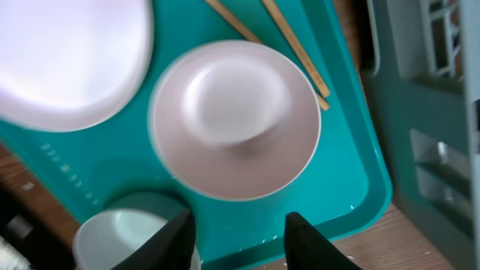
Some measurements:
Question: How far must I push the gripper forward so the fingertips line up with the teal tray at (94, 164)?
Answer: Approx. 13.7 cm.

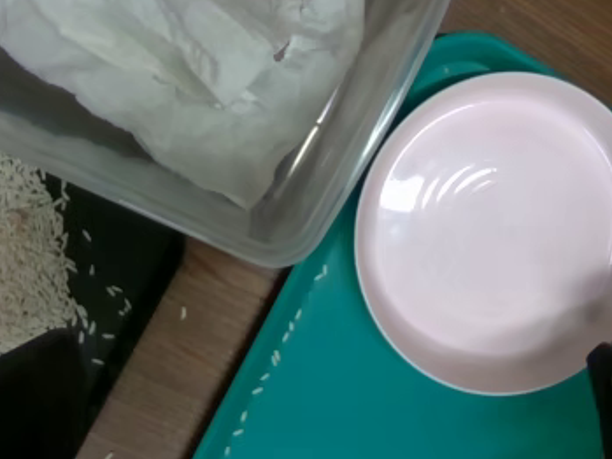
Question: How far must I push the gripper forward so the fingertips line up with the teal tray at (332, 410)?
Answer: Approx. 16.5 cm.

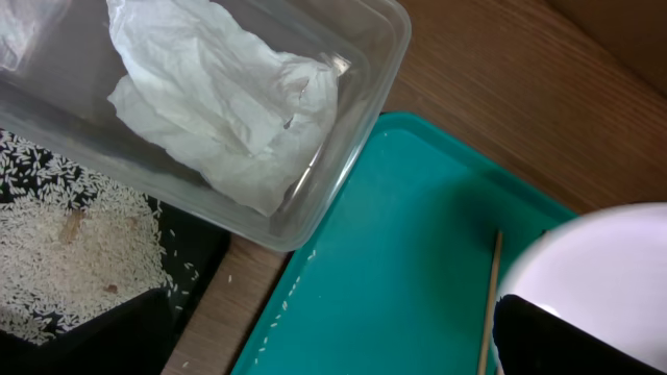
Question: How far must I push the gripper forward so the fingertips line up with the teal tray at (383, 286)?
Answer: Approx. 19.5 cm.

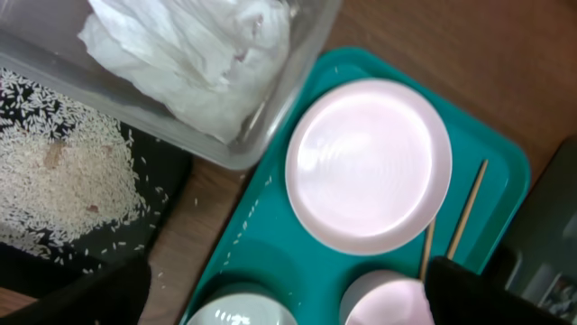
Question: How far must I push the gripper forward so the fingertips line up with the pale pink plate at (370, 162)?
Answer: Approx. 22.6 cm.

